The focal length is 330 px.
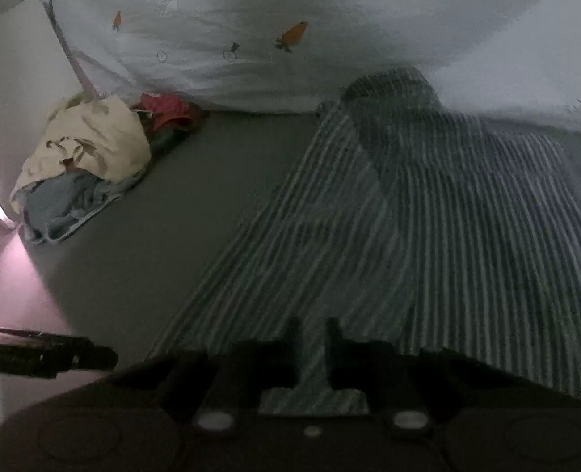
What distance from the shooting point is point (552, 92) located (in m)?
0.360

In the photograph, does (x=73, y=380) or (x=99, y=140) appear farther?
(x=99, y=140)

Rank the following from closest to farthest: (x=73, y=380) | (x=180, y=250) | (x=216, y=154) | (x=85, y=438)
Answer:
1. (x=85, y=438)
2. (x=73, y=380)
3. (x=180, y=250)
4. (x=216, y=154)

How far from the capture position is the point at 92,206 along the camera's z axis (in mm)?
496

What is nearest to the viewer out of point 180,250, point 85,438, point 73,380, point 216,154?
point 85,438

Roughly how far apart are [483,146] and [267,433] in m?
0.406

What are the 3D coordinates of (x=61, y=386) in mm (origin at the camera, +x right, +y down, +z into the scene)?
(-244, 155, 261)

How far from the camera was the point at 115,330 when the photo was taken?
304 mm

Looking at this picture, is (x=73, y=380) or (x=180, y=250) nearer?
(x=73, y=380)

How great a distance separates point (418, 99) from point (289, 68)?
0.738 feet

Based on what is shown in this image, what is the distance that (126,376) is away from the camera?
0.071m

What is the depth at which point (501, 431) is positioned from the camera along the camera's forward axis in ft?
0.143

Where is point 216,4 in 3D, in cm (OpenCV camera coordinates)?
(-14.3, -41.5, 48.4)

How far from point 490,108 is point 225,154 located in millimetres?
431

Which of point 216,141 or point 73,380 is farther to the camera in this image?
point 216,141

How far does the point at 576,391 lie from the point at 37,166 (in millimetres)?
768

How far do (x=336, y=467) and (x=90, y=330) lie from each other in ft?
1.183

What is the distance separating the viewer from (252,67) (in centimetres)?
54.1

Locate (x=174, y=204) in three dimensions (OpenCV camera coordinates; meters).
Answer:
(-0.163, -0.044, 0.445)

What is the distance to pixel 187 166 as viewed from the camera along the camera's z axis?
520mm

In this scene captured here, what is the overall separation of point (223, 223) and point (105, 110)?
1.194ft

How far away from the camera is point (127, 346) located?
28.6cm

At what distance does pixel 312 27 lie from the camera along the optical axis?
45.5 cm
